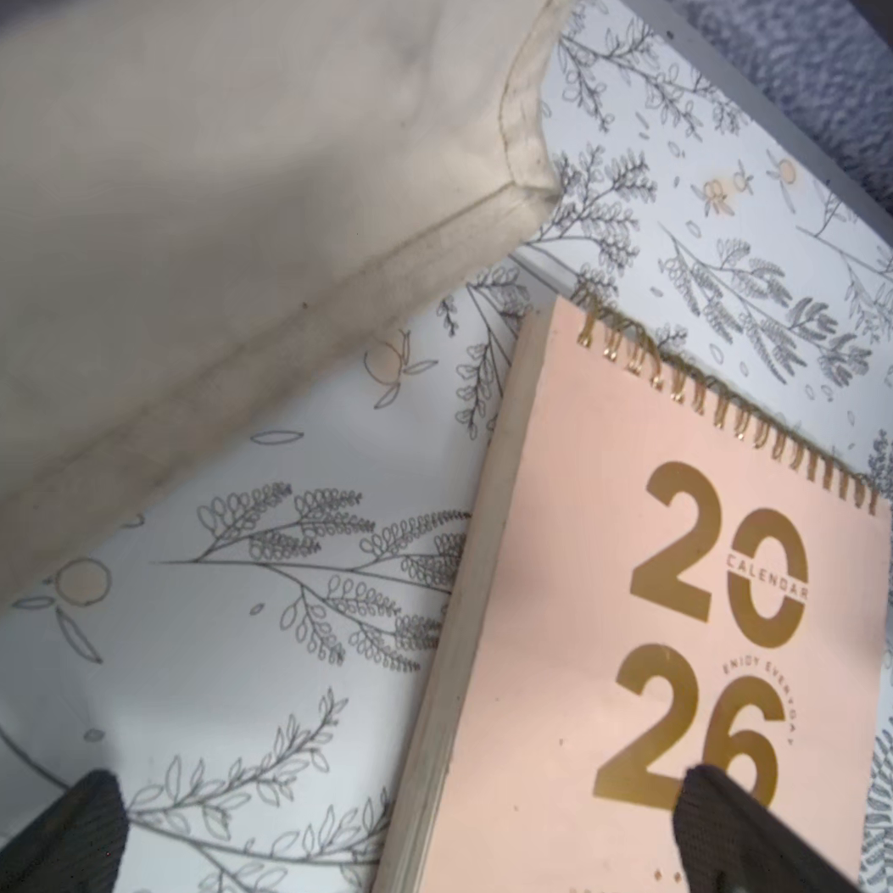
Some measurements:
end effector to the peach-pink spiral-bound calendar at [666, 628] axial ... 5.0 centimetres.
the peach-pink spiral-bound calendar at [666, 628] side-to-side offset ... 6.9 centimetres to the right.
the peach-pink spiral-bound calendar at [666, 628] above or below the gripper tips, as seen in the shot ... Above.
